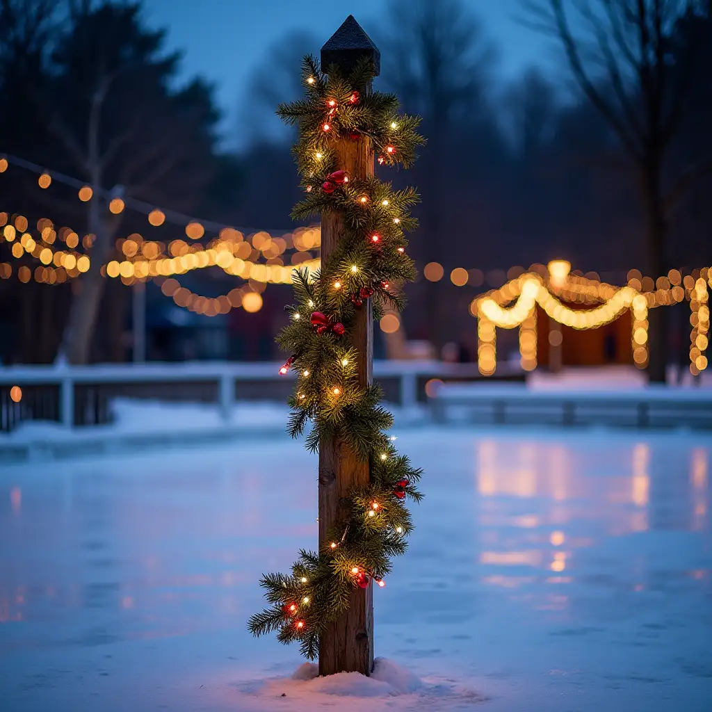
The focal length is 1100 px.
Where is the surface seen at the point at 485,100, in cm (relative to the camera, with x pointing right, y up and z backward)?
(680, 1339, -5762)

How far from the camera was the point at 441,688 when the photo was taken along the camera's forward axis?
5.41m

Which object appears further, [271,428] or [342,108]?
[271,428]

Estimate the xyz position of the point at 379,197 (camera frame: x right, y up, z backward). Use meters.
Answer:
(0.12, 0.78, -5.37)

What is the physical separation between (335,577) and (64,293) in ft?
116

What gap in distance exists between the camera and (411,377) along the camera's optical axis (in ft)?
86.0

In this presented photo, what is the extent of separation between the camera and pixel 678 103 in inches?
1111

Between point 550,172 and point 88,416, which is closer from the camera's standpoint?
point 88,416

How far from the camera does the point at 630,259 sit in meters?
55.4

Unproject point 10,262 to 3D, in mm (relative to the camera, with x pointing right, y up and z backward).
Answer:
(-10056, 2719, -31969)

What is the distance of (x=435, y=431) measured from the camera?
23.9m

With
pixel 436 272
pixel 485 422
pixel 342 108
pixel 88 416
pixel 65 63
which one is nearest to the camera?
pixel 342 108

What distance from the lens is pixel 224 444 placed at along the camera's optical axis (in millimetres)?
21312

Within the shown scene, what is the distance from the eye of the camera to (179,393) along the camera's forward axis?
891 inches

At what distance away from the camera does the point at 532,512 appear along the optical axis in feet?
39.1

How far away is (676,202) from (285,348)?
38.9m

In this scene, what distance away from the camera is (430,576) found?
338 inches

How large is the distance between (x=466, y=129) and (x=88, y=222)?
35.6m

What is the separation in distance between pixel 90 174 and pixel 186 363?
19.0 metres

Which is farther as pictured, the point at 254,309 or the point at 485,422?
the point at 254,309

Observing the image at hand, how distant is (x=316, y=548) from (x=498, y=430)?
14.7 meters

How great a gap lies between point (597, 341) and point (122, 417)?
26127 mm

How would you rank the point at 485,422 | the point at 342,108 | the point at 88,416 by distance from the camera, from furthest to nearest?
the point at 485,422 → the point at 88,416 → the point at 342,108
